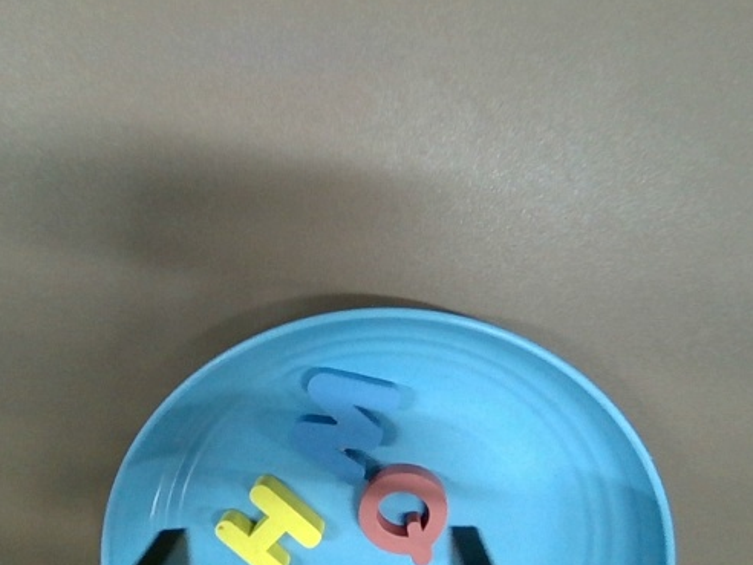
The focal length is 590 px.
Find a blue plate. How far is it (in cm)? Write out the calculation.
Position in the image: (541, 463)
Opposite edges: (109, 502), (666, 502)
Apparent span = 666 - 109 = 557 px
True span: about 18.6 cm
Distance = focal length * true span / apparent span = 590 * 18.6 / 557 = 19.7 cm
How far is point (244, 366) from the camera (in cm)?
19.4
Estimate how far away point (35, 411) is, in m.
0.218
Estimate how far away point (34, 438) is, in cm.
22.1
